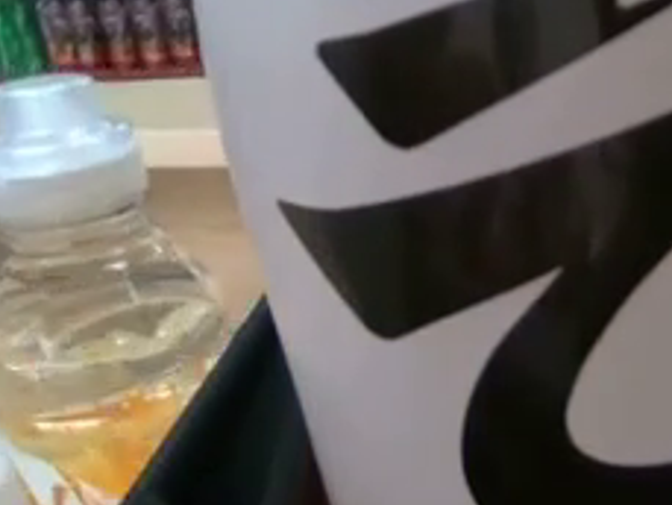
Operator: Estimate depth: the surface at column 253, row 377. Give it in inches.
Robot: 4.0
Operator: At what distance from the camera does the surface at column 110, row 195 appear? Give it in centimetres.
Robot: 26.1
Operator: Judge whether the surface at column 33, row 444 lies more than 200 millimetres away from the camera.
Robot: yep
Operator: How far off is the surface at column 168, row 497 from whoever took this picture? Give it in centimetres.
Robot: 8.7
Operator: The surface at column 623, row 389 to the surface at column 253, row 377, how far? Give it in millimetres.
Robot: 49
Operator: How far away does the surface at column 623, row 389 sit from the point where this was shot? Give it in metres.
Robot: 0.060
